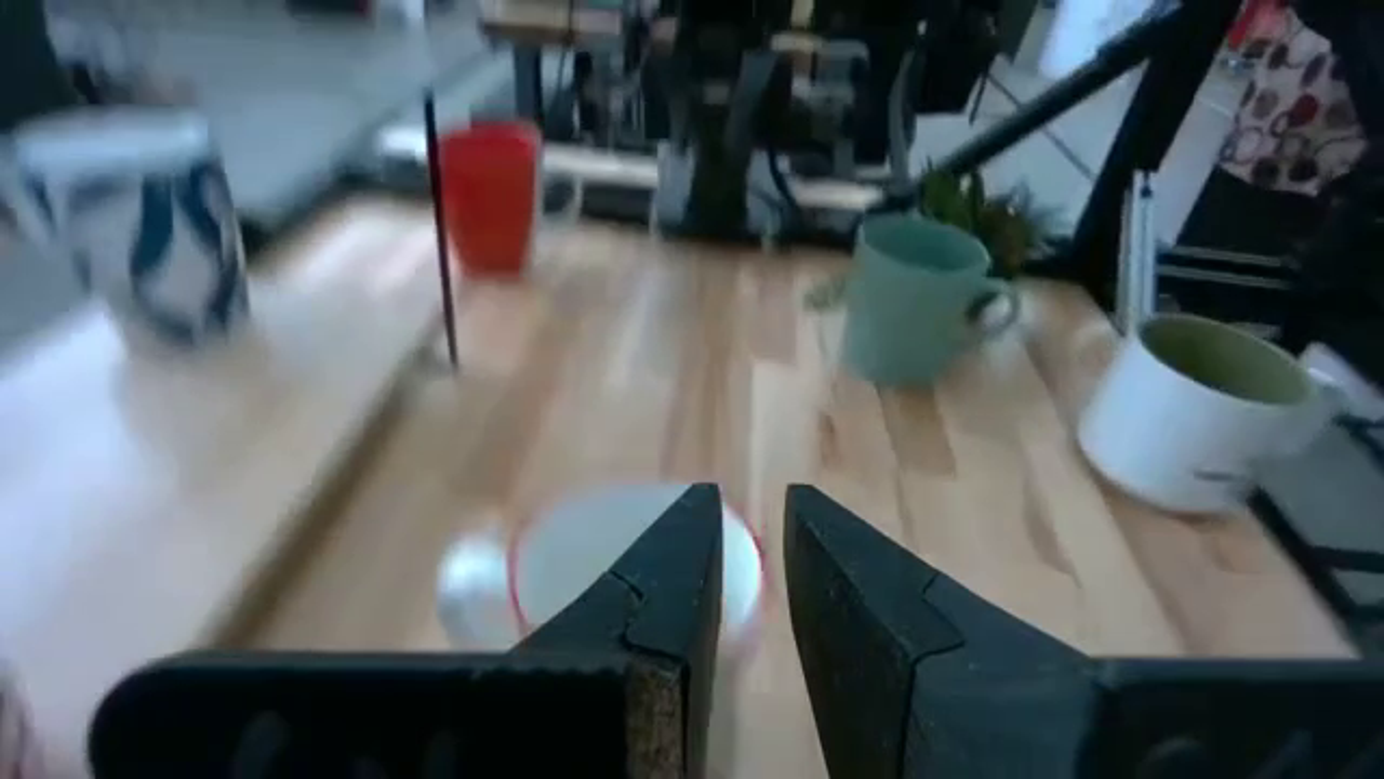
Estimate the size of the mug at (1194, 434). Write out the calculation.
Physical size: about 12.2 cm
Edges: (1154, 505), (1251, 336)
Size in pixels = sqrt((1251 - 1154)^2 + (505 - 336)^2) = 195 px
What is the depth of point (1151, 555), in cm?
39.7
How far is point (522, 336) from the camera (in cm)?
51.4
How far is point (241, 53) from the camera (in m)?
3.76
